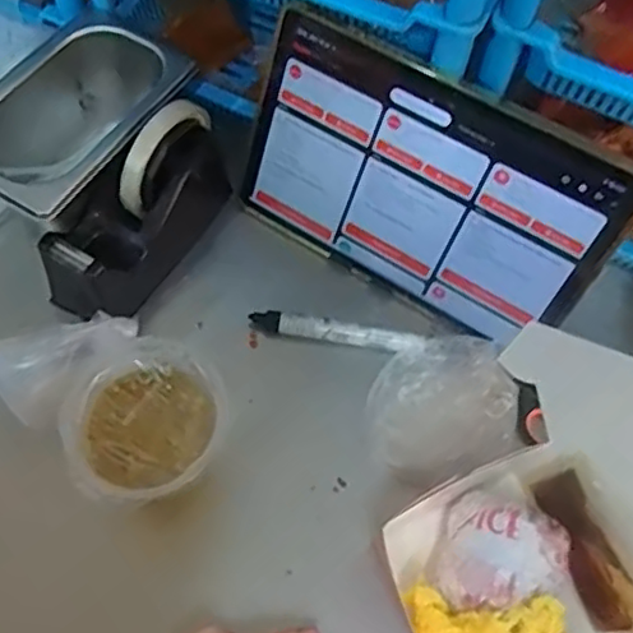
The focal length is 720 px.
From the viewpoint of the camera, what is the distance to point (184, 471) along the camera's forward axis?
386 millimetres

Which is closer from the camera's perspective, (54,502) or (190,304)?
(54,502)

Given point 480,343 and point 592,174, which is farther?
point 480,343

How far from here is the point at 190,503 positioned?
48.3cm

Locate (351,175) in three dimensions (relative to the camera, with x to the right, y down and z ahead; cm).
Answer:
(2.5, -10.0, 50.6)

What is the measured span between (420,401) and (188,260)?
204mm

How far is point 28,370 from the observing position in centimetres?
43.2

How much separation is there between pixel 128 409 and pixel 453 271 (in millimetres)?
244

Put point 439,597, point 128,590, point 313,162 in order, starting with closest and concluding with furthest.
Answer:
point 439,597 < point 128,590 < point 313,162

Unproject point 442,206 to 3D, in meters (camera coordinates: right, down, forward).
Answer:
(0.084, -0.075, 0.488)

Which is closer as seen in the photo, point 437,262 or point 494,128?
point 494,128

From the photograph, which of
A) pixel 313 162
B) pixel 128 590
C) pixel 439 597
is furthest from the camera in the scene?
pixel 313 162

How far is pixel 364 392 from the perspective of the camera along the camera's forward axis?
1.672ft

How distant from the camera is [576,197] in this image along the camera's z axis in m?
0.441

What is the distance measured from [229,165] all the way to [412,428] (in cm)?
25.0

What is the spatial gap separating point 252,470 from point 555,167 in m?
0.276

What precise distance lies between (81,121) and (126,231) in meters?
0.115

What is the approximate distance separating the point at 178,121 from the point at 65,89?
0.122m

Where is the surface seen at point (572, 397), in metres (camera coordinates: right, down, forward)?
(0.145, 0.046, 0.421)

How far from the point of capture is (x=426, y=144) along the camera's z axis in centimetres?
46.7

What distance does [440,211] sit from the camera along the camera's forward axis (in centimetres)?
49.0

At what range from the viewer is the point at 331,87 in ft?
1.562

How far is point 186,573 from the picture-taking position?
1.567ft
